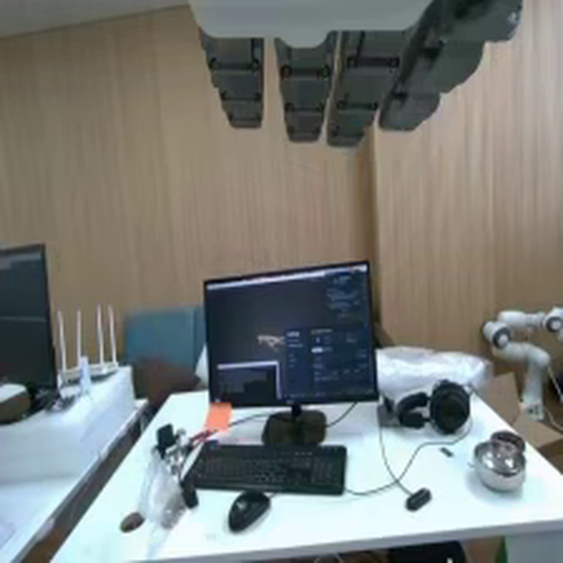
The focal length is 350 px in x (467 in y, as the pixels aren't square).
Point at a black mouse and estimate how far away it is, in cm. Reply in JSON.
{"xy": [250, 506], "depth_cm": 81.2}
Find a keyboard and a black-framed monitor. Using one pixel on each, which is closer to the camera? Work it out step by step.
Keyboard: at (297, 471), depth ≈ 93.7 cm
Black-framed monitor: at (295, 338), depth ≈ 111.2 cm
Depths: 93.7 < 111.2
Closer to the camera: keyboard
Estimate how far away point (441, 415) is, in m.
1.032
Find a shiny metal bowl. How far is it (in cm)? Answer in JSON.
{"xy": [501, 466], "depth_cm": 81.7}
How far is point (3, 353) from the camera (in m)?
1.114
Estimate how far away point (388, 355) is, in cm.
120.2
